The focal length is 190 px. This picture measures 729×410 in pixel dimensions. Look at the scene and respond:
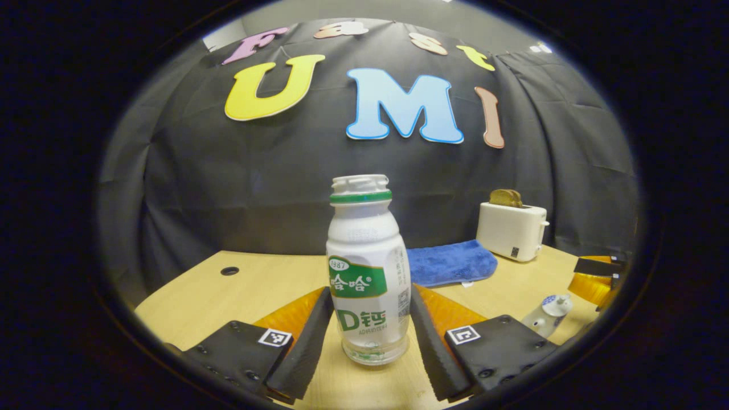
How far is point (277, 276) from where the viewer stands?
0.40m

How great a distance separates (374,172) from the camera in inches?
20.02

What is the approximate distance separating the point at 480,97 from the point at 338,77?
0.58 metres

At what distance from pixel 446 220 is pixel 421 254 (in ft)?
0.61

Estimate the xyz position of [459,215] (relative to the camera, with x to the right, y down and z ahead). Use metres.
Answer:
(0.323, 0.028, 0.564)

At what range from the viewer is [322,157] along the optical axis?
19.09 inches

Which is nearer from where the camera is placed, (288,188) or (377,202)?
(377,202)

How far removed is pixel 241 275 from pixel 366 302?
0.46m

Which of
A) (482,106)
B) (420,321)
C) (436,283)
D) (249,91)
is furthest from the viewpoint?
(482,106)

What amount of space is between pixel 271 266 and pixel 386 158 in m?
0.49

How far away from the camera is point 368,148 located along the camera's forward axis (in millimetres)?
496

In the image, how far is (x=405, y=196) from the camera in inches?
20.84

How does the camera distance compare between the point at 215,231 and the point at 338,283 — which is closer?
the point at 338,283

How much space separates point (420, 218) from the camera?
0.55 metres

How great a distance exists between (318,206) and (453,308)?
1.531ft

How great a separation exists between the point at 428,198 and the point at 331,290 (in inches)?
19.50

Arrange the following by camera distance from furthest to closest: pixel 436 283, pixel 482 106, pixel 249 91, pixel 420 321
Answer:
pixel 482 106 → pixel 249 91 → pixel 436 283 → pixel 420 321

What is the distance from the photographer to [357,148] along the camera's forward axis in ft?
1.62

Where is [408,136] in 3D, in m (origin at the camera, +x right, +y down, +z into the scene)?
(0.130, -0.246, 0.500)

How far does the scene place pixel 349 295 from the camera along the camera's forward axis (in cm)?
9.6

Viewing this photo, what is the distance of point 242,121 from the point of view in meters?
0.43

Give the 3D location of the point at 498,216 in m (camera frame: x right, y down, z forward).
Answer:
(0.422, 0.030, 0.466)
